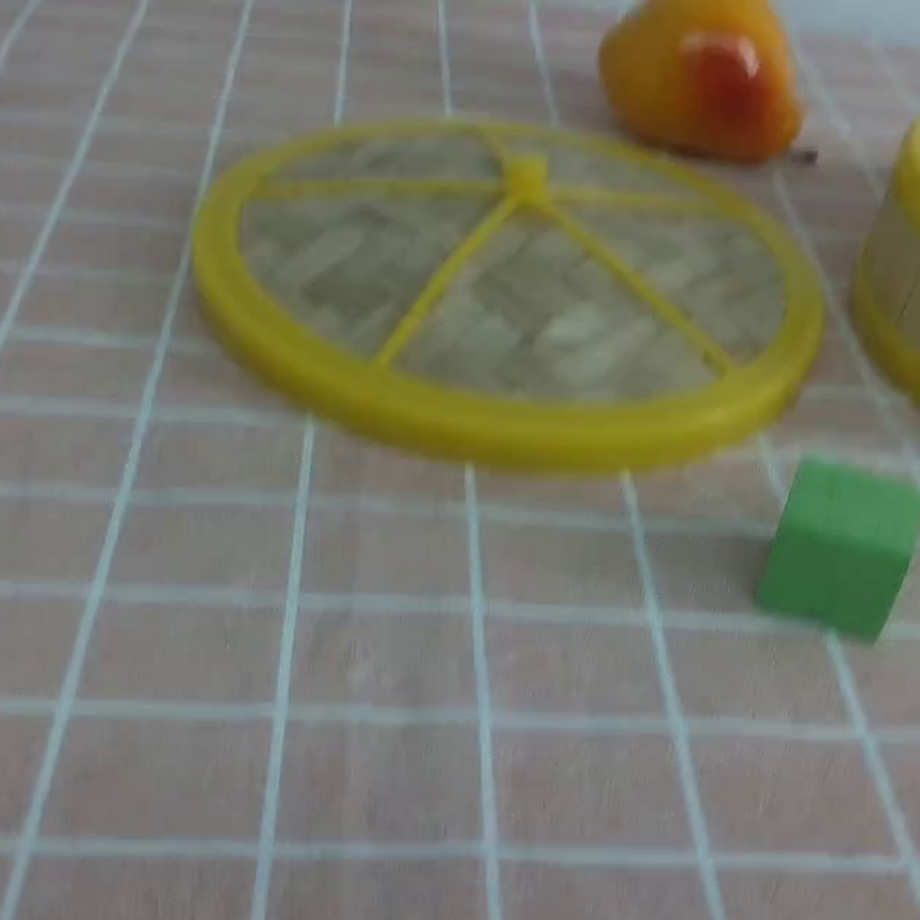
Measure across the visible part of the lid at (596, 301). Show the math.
Actual span ≈ 21.3 cm
Edge pixels: (198, 272), (820, 318)
Span in the image = √((820 − 198)² + (318 − 272)²) = 624 px
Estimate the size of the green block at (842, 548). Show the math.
Actual span ≈ 4.2 cm
Edge pixels: (820, 621), (866, 473)
Span in the image = √((866 − 820)² + (621 − 473)²) = 155 px
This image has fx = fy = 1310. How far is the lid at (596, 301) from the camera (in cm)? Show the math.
Depth = focal length × actual span ÷ span in the image = 1310 × 21.3 ÷ 624 = 44.7 cm
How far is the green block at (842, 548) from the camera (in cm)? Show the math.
Depth = focal length × actual span ÷ span in the image = 1310 × 4.2 ÷ 155 = 35.5 cm
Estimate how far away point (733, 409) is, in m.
0.411
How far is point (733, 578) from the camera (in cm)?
37.0
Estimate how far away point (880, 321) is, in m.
0.470
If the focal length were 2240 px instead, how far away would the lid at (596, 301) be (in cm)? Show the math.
Depth = focal length × actual span ÷ span in the image = 2240 × 21.3 ÷ 624 = 76.5 cm
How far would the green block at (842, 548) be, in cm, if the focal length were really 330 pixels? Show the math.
Depth = focal length × actual span ÷ span in the image = 330 × 4.2 ÷ 155 = 8.9 cm
